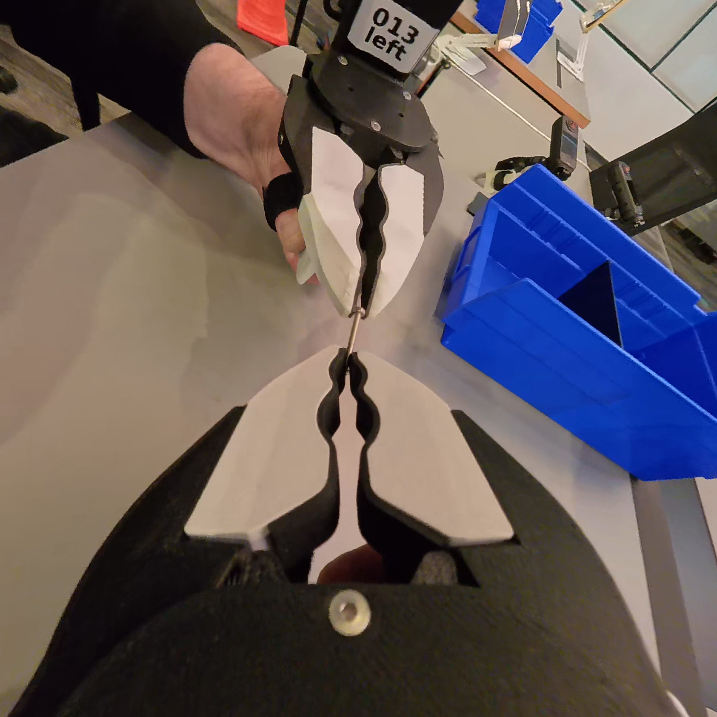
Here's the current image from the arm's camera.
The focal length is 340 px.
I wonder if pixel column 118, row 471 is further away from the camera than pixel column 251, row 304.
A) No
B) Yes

A) No

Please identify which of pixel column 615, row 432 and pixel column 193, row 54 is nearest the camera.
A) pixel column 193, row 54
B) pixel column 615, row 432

A) pixel column 193, row 54

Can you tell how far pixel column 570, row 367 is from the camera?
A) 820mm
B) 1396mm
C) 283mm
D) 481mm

C) 283mm

